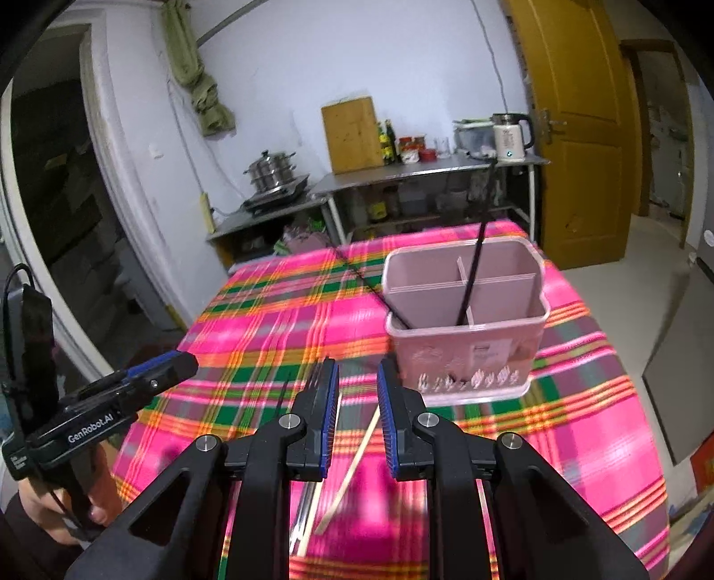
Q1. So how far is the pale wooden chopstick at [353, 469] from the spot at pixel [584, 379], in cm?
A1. approximately 27.9 cm

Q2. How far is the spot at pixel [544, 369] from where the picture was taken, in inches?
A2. approximately 10.3 in

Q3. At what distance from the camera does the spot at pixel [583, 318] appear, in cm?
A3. approximately 28.8 cm

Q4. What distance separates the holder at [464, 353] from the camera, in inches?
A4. approximately 9.0 in

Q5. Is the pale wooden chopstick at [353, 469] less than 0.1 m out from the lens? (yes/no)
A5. no

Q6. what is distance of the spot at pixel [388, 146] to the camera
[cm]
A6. approximately 140.6 cm

